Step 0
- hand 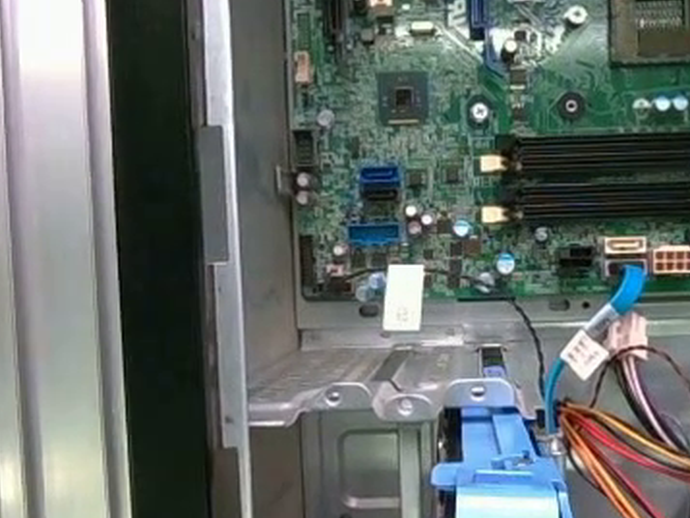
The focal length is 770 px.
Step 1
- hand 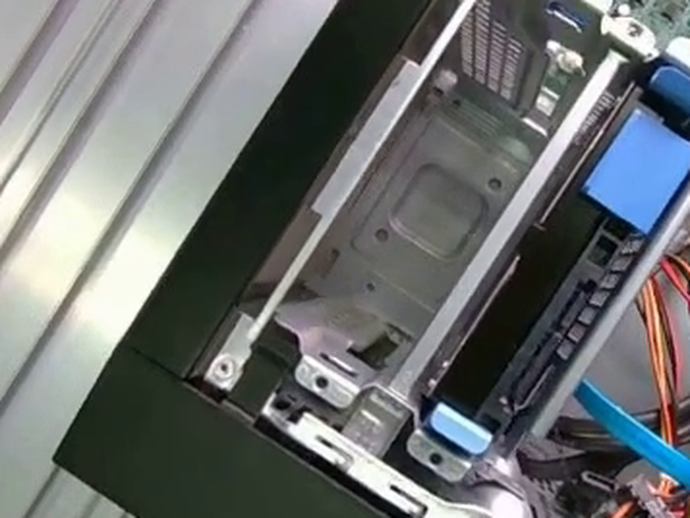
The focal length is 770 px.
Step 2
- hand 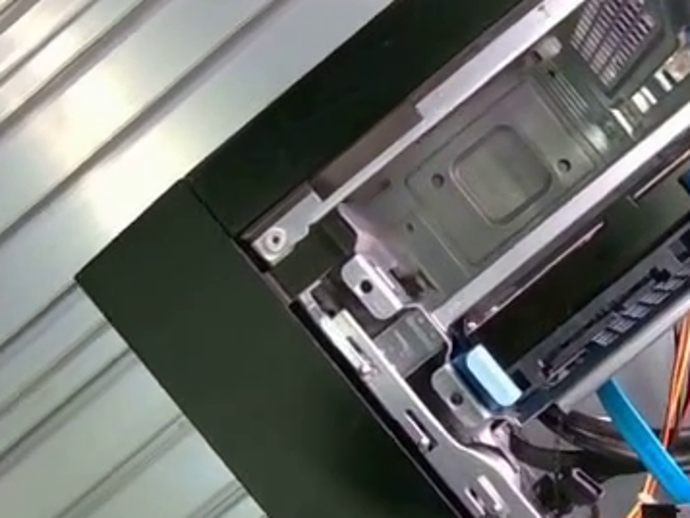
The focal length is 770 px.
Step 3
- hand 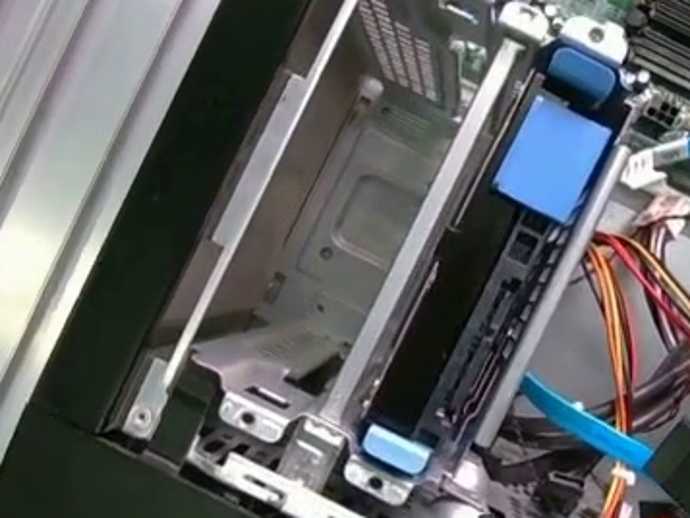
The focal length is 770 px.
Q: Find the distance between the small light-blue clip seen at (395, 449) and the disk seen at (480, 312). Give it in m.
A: About 0.041 m.
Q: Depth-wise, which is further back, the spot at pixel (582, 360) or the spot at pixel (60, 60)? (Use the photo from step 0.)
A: It's the spot at pixel (60, 60).
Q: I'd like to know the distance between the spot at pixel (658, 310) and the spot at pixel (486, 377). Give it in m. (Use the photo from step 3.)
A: They're about 0.137 m apart.
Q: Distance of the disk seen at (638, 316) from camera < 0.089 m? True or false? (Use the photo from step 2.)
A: false
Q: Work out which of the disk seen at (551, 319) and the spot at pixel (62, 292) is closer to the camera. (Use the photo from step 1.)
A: The disk seen at (551, 319) is closer.
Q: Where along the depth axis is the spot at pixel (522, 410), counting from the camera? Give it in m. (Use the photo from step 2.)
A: 0.203 m, roughly.
